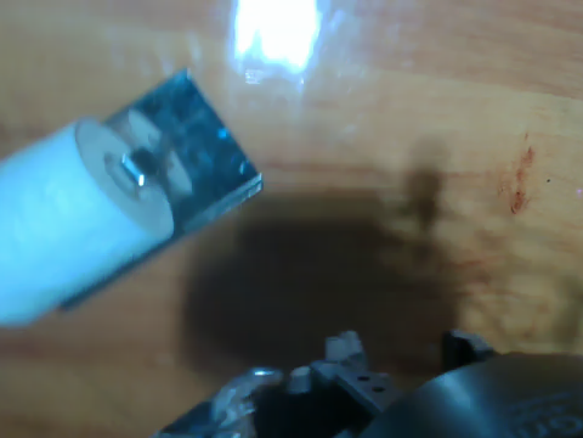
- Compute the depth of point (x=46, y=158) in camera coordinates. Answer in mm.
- around 303 mm
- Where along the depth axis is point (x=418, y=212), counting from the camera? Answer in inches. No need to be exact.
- around 17 in
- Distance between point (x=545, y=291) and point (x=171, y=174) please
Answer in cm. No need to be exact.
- around 31 cm
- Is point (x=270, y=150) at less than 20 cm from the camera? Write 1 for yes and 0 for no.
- 0
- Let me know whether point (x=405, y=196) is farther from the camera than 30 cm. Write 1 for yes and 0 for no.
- 1
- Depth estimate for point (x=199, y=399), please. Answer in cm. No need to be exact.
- around 45 cm
